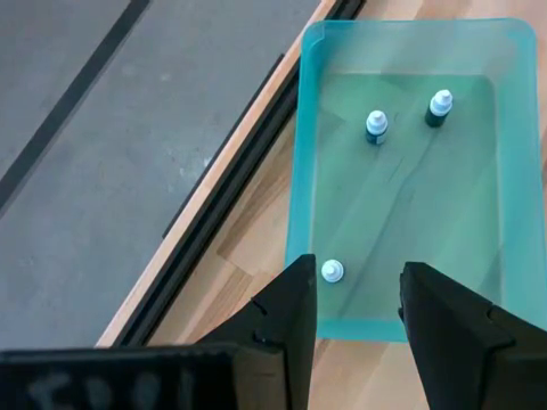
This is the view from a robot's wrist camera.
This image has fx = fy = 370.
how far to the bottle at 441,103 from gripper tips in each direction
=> The move is 84 millimetres right, 33 millimetres up and 228 millimetres forward.
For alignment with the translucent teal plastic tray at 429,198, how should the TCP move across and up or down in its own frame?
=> The in-plane displacement from the gripper axis to the translucent teal plastic tray at 429,198 amounts to 80 millimetres right and 51 millimetres down.
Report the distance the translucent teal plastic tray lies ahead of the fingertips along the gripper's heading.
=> Looks like 224 millimetres.
